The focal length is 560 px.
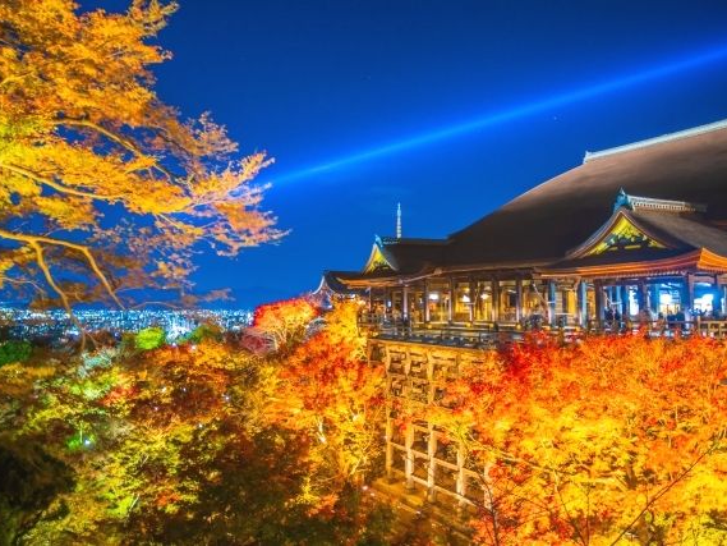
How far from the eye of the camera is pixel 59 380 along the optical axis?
1466 centimetres

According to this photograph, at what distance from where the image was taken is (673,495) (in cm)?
987

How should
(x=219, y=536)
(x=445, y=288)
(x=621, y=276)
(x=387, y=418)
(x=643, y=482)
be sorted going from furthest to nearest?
(x=445, y=288) → (x=387, y=418) → (x=621, y=276) → (x=643, y=482) → (x=219, y=536)

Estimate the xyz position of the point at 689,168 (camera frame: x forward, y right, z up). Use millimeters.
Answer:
(22760, 13037, 4193)

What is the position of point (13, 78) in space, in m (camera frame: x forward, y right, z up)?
(5.90, -3.74, 2.08)

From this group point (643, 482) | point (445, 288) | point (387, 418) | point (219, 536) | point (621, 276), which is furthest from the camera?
point (445, 288)

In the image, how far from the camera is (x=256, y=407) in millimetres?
19399

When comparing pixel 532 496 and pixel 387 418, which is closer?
pixel 532 496

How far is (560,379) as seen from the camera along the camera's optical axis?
11.5 metres

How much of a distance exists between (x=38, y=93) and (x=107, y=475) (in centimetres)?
924

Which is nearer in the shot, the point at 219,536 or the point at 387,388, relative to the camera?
the point at 219,536

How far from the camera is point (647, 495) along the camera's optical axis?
33.1ft

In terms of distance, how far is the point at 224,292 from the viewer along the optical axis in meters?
8.66

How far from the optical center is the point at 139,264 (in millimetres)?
7917

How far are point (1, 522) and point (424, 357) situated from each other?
16261 millimetres

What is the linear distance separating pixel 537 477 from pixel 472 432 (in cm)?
378

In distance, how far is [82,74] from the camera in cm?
680

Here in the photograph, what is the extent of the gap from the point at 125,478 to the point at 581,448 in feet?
32.6

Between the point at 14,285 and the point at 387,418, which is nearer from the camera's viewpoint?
the point at 14,285

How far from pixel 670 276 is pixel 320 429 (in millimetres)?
11658

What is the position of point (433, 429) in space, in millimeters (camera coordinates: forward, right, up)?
(18733, 2336, -5197)

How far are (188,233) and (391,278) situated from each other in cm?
1791

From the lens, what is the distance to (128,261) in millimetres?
7840
